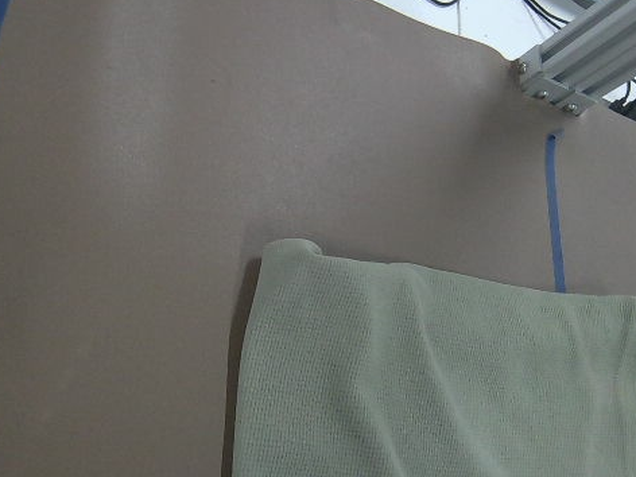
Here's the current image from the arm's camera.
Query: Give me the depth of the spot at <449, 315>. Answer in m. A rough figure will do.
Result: 0.40
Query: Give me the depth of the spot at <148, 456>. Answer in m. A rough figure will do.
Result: 0.28
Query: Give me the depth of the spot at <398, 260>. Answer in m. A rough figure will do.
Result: 0.40
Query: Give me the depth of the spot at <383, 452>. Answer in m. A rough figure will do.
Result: 0.34
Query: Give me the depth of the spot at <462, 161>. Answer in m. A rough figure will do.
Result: 0.46
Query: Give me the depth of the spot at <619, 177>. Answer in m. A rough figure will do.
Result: 0.54
